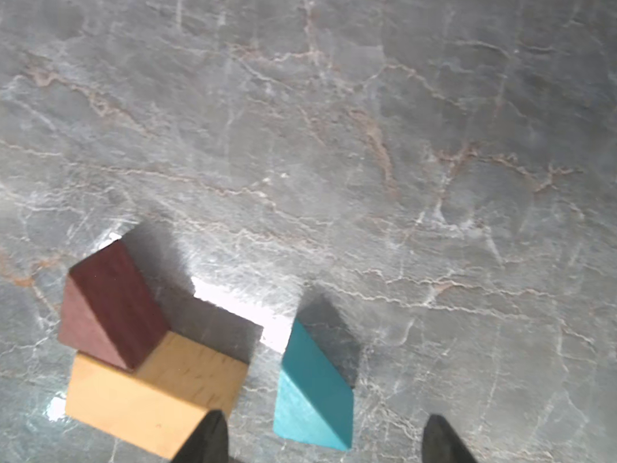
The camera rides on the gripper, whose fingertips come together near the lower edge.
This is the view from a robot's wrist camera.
(1) Should the jaws be shifted right to match up with the yellow cube near (148, 407)? (Y/N)
Solution: N.
(2) In gripper-forward terms, how far away is the teal triangle near (313, 409) from the tips?
Solution: 1.3 in.
(3) Sideways adjustment for the teal triangle near (313, 409)?
Solution: Left by 0.1 in.
